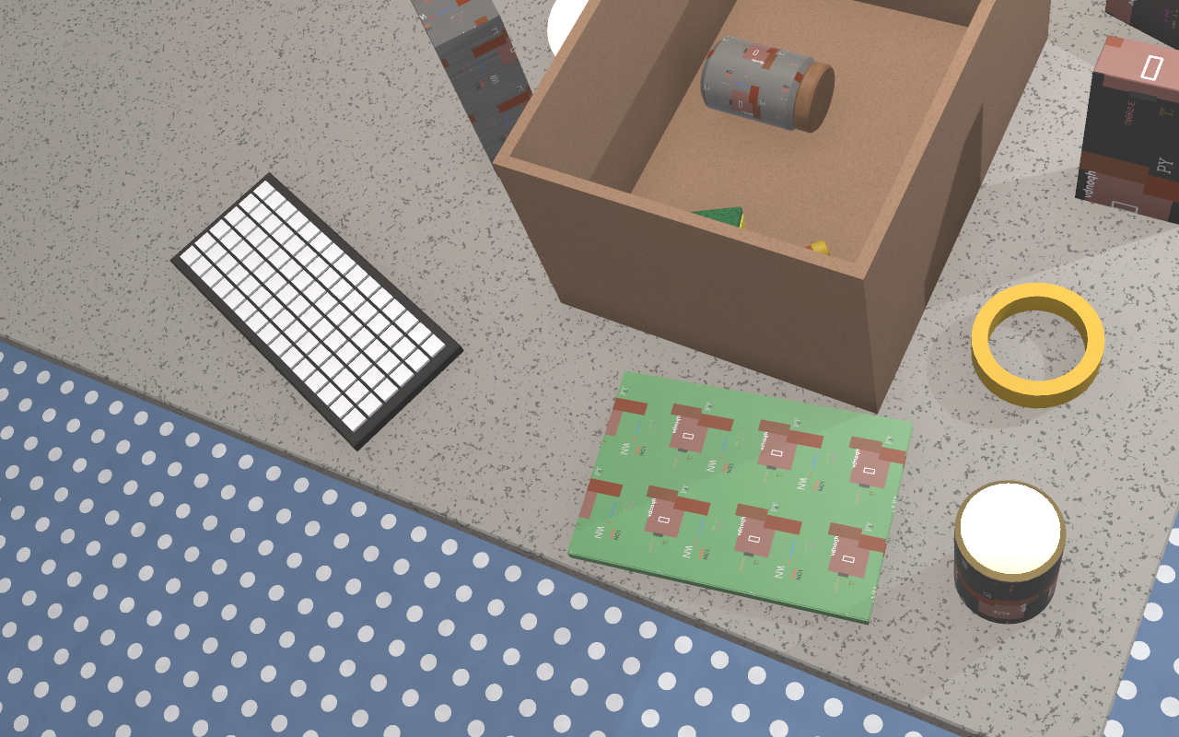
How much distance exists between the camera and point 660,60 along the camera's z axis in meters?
1.259

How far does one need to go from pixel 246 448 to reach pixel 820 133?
1251 millimetres

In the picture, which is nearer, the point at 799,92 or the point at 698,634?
the point at 799,92

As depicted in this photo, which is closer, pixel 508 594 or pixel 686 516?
pixel 686 516

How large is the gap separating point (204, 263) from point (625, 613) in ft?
2.827

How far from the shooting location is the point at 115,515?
7.284ft

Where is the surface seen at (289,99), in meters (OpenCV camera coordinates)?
(-0.307, -0.276, 1.446)

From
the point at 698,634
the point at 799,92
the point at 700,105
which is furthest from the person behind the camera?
the point at 698,634

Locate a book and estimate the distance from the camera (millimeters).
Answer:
(744, 495), 1131 millimeters

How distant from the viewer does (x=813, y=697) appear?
185.3 centimetres

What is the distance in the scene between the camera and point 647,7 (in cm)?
119.9

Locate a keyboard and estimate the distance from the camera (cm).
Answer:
(317, 310), 130.3 cm

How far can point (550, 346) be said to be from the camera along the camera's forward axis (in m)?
1.246

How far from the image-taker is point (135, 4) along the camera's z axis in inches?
61.43

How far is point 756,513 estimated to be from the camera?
1122 millimetres

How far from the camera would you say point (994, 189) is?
121.7cm

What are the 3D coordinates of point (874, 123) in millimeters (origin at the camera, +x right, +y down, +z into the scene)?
(257, -220, 1271)

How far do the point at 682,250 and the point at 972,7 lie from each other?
1.392 feet

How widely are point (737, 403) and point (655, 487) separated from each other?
98 millimetres
